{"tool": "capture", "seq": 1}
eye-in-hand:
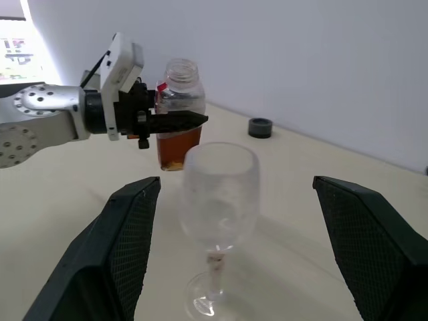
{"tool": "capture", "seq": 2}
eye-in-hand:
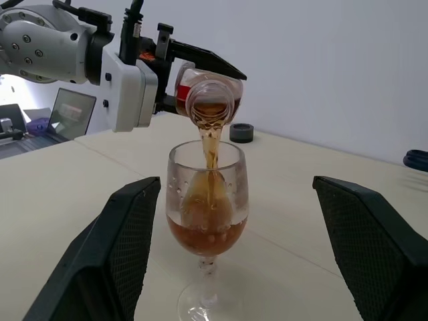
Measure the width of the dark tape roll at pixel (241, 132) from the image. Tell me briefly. My estimate is 2.4 inches.
